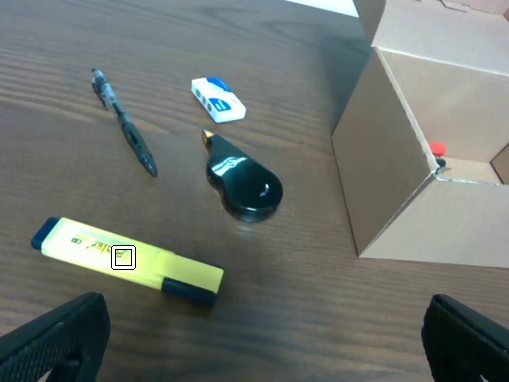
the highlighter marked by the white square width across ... 0.9 in
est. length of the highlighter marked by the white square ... 4.5 in
